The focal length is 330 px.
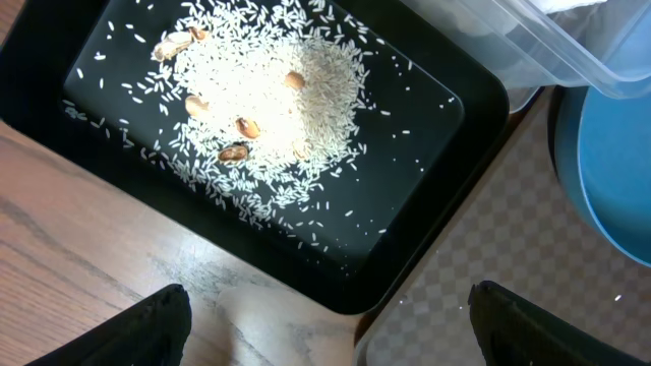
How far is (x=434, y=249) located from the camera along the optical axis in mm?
265

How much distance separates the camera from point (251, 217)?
0.814ft

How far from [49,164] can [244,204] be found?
0.139 metres

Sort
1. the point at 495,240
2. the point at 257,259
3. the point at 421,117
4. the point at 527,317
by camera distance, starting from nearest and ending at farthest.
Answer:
the point at 527,317, the point at 257,259, the point at 421,117, the point at 495,240

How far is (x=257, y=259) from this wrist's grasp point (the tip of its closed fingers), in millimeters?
140

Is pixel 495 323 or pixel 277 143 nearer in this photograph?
pixel 495 323

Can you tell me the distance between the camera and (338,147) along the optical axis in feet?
0.800

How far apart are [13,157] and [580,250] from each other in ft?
1.452

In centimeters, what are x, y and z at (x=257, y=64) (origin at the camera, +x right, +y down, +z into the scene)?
(-4.9, -8.3, 22.9)

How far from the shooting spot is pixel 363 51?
0.234 meters

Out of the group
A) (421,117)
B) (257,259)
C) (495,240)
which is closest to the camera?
(257,259)

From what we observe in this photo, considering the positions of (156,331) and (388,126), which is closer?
(156,331)

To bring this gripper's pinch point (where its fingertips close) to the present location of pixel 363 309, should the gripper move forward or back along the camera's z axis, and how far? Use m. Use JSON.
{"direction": "forward", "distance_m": 0.130}

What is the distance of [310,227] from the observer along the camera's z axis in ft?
0.831

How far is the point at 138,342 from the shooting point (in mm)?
76

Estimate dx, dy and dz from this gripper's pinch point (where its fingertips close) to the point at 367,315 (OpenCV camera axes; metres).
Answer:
(0.034, 0.077, 0.180)

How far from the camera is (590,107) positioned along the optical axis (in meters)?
0.255

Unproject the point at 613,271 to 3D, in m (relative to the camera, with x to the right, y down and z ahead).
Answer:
(0.248, 0.077, 0.283)

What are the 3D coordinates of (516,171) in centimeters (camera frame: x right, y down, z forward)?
(14.9, -1.0, 26.0)

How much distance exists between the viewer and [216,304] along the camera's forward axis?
0.260 metres

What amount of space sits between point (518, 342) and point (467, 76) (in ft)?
0.631

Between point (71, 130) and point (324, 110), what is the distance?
17.4 centimetres

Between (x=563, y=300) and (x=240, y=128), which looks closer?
(x=240, y=128)

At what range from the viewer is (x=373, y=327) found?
273 millimetres

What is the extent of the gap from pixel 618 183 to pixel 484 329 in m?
0.275

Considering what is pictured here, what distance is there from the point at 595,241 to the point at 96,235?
1.312 feet

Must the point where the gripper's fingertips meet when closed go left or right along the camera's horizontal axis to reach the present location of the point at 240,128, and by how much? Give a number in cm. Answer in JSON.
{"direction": "left", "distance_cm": 6.1}
